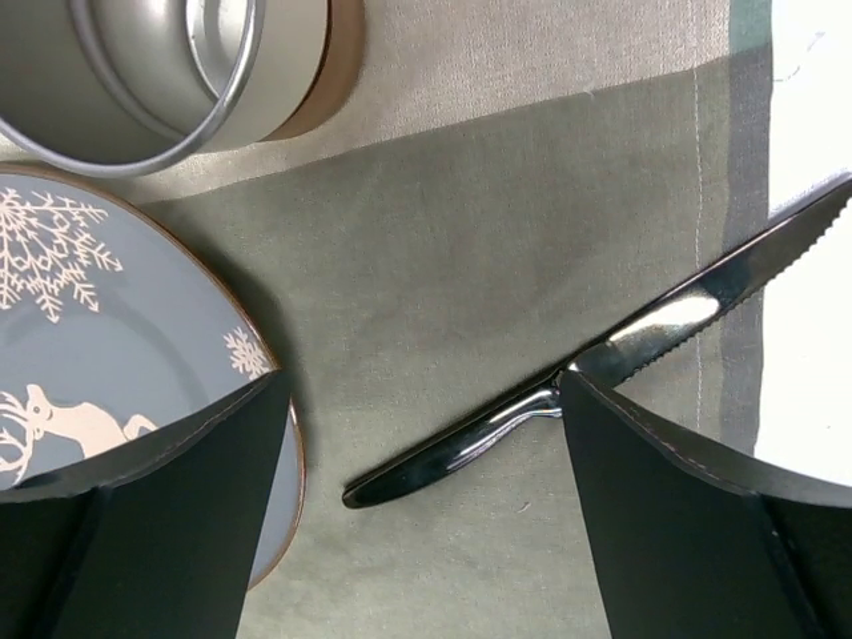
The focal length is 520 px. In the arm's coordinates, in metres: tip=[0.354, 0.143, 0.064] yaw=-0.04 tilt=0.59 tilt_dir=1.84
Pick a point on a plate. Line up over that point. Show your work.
Plate: pixel (123, 338)
Spot straight below the gripper: (446, 339)
Error right in the picture ≈ -0.137 m
Error up in the picture ≈ -0.008 m
Picture right, in the arm's axes = (cos(yaw), sin(yaw)) = (cos(-0.04), sin(-0.04)) = (0.999, -0.040)
Picture up, in the arm's axes = (-sin(yaw), cos(yaw)) = (0.040, 0.999)
Move = error right · picture right + error up · picture up = -0.137 · (0.999, -0.040) + (-0.008) · (0.040, 0.999) = (-0.137, -0.003) m
Target = tip + move = (0.354, 0.143) + (-0.137, -0.003) = (0.217, 0.140) m
Distance to move = √((-0.137)² + (-0.003)²) = 0.137 m
Lined up before the move (within 0.02 m)? 0.137 ≥ 0.02, so no
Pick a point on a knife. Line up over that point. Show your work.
Knife: pixel (699, 300)
Spot straight below the gripper: (446, 339)
Error right in the picture ≈ 0.083 m
Error up in the picture ≈ 0.018 m
Picture right, in the arm's axes = (cos(yaw), sin(yaw)) = (cos(-0.04), sin(-0.04)) = (0.999, -0.040)
Picture up, in the arm's axes = (-sin(yaw), cos(yaw)) = (0.040, 0.999)
Move = error right · picture right + error up · picture up = 0.083 · (0.999, -0.040) + 0.018 · (0.040, 0.999) = (0.084, 0.015) m
Target = tip + move = (0.354, 0.143) + (0.084, 0.015) = (0.438, 0.158) m
Distance to move = √(0.084² + 0.015²) = 0.085 m
Lined up before the move (within 0.02 m)? 0.085 ≥ 0.02, so no
